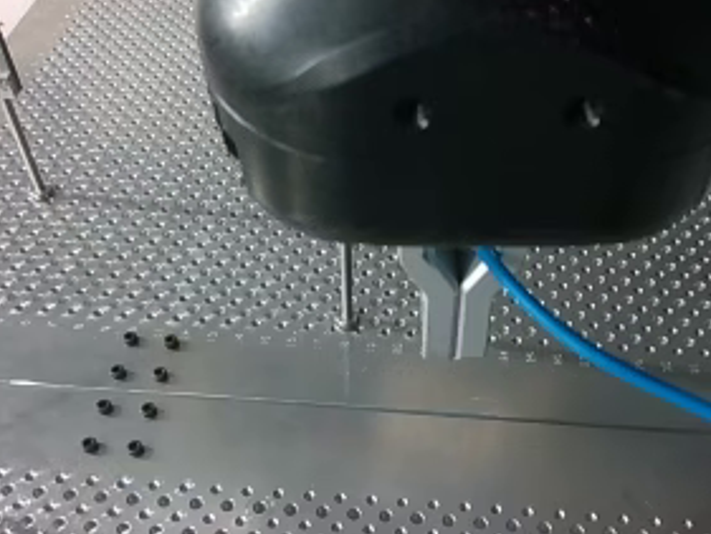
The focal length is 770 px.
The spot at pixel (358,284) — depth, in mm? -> The camera is 620 mm from the spot at pixel (358,284).
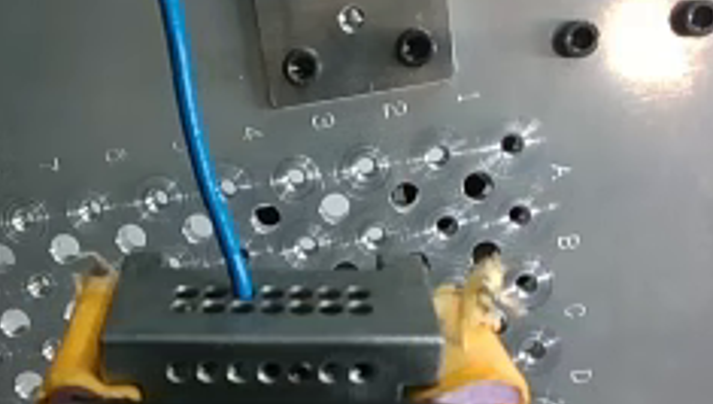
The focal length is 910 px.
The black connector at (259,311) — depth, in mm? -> The camera is 117 mm from the black connector at (259,311).
